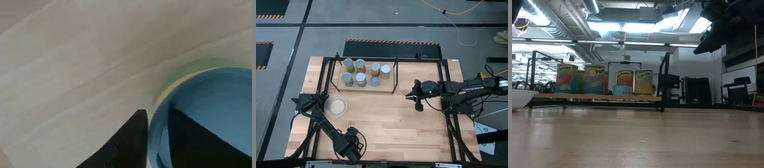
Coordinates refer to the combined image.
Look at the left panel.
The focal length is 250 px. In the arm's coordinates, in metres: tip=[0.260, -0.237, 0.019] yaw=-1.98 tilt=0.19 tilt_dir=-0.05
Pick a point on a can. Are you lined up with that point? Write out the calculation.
Can: at (246, 122)
Where the gripper would land: (155, 102)
Offset right in the picture ≈ 0.046 m
Offset up in the picture ≈ -0.007 m
Picture right, in the arm's axes = (cos(yaw), sin(yaw)) = (cos(-1.98), sin(-1.98)) = (-0.398, -0.917)
Picture up, in the arm's axes = (-sin(yaw), cos(yaw)) = (0.917, -0.398)
Move = offset right × picture right + offset up × picture up = 0.046 × (-0.398, -0.917) + (-0.007) × (0.917, -0.398) = (-0.025, -0.039) m
Goal = tip + move = (0.260, -0.237) + (-0.025, -0.039) = (0.235, -0.276) m
Length of the move = √((-0.025)² + (-0.039)²) = 0.046 m
Lined up (within 0.02 m)? 0.046 ≥ 0.02, so no
